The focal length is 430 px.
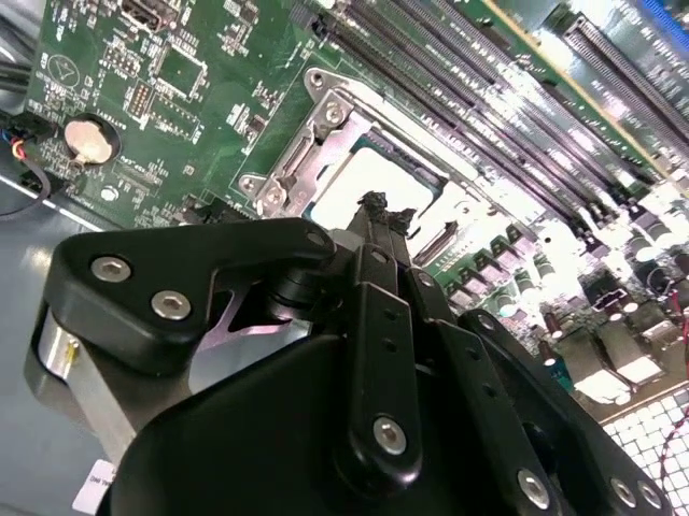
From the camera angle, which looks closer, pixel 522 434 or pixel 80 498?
pixel 522 434

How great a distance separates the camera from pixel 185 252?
0.085 m

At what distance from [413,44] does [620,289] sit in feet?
0.476

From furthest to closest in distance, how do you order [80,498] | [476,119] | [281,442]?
[476,119] > [80,498] > [281,442]

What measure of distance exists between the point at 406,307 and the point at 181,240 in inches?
2.01

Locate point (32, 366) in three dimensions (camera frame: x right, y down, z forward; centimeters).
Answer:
(-5.8, 2.1, 7.9)

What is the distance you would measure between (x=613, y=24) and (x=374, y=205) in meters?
0.102

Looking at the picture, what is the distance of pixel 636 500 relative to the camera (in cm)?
7.6

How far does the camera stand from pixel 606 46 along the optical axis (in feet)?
0.455

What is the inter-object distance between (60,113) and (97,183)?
34 mm

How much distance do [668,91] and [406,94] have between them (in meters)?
0.095

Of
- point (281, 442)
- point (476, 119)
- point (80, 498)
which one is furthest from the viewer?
point (476, 119)

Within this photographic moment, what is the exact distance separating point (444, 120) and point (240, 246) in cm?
10.8

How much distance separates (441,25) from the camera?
14.5cm

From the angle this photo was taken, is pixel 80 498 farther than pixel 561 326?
No

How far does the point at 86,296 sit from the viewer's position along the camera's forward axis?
6.6 centimetres

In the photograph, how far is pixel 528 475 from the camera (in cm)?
6.6

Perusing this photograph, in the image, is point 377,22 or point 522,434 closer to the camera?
point 522,434

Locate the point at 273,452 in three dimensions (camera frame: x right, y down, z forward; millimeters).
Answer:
(-10, 28, 60)

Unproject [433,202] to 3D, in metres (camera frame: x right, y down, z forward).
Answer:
(0.039, -0.023, 0.184)

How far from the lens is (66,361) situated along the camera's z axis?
2.88 inches

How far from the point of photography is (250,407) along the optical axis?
0.212 ft

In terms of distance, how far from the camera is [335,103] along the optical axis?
6.45 inches
